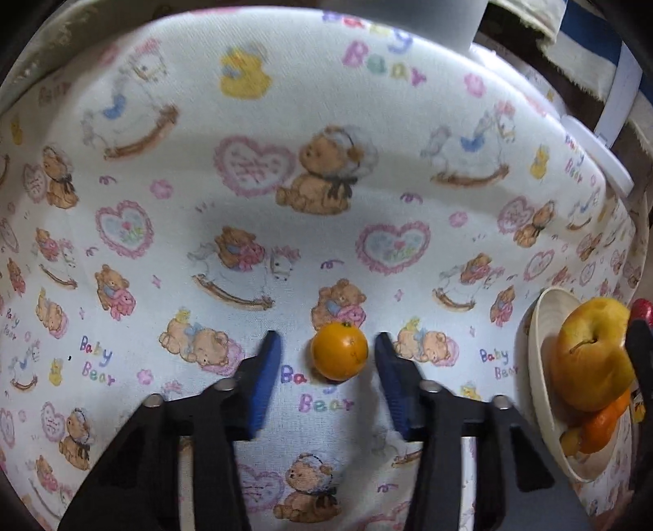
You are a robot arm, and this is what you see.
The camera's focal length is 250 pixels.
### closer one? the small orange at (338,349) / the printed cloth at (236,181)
printed cloth

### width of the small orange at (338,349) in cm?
2.7

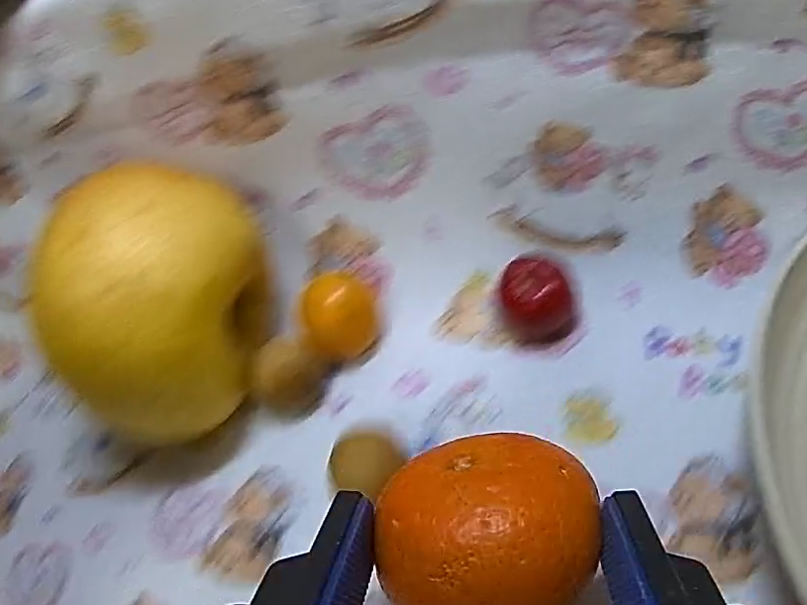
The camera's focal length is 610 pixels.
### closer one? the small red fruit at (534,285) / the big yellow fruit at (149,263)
big yellow fruit

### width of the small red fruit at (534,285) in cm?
2.3

